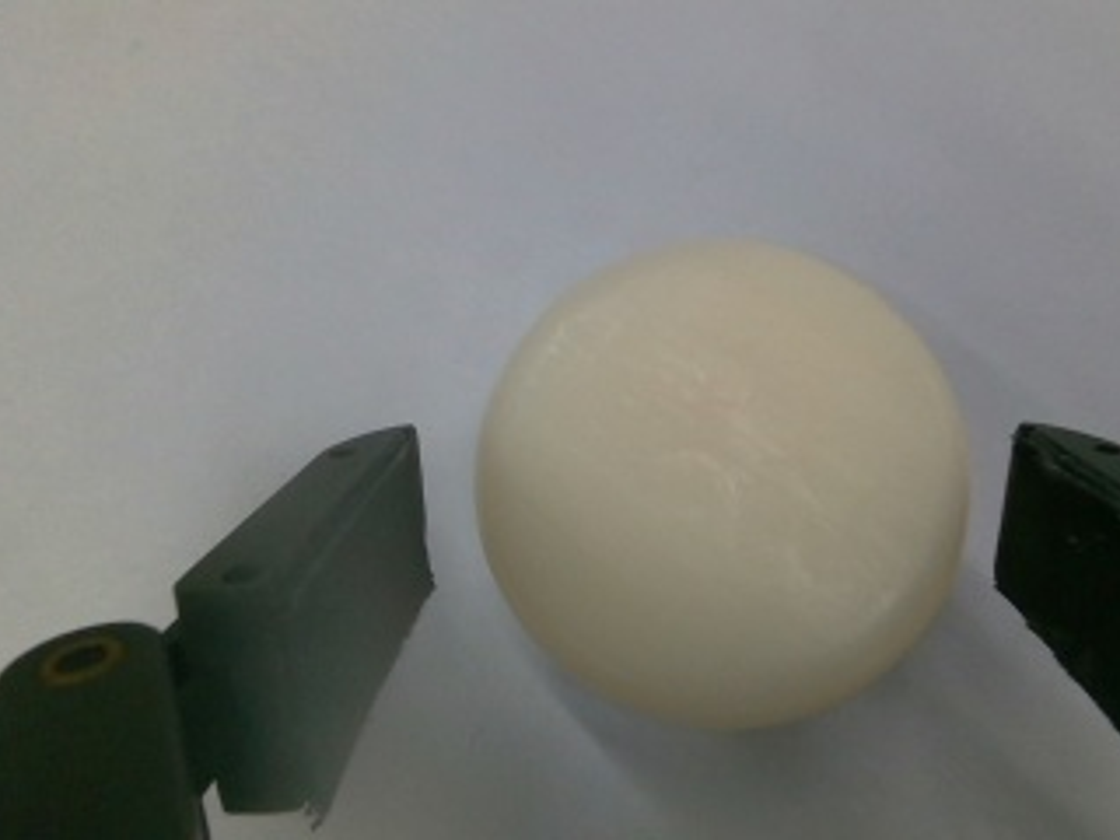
Estimate the cream-white ball's real width, not how big it looks in the image.
Answer: 6.5 centimeters.
So how far away from us is the cream-white ball in this picture?
Answer: 9.8 centimeters.
